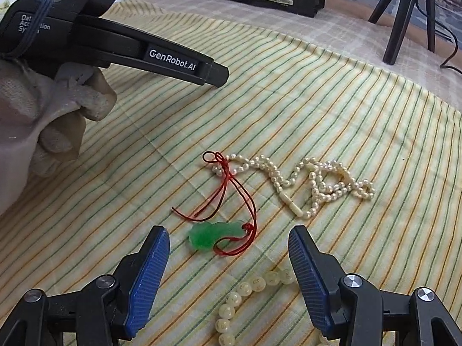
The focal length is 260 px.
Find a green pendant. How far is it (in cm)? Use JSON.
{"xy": [204, 234], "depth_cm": 13.6}
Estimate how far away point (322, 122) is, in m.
0.186
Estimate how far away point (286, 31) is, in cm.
28.4
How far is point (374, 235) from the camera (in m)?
0.130
